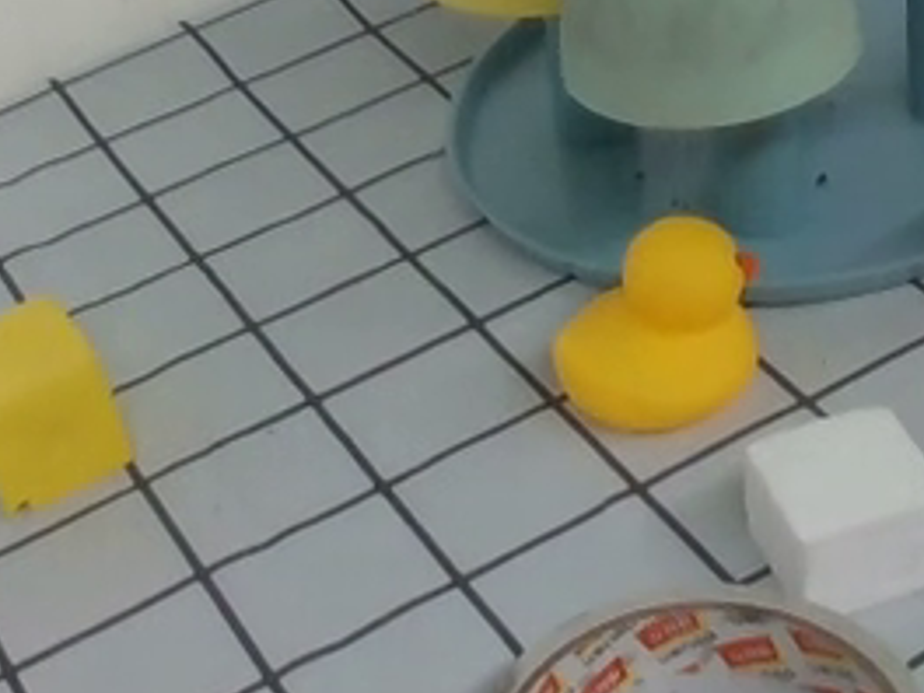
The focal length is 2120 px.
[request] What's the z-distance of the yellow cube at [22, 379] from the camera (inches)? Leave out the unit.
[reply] 20.2
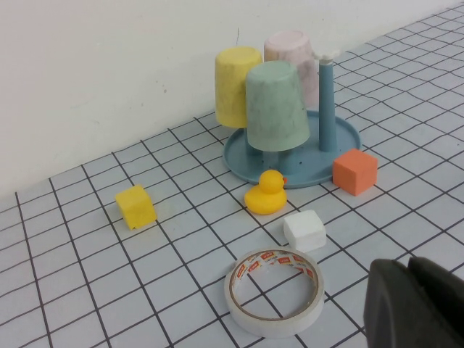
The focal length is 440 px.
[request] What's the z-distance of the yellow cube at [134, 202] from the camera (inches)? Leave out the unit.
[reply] 20.1
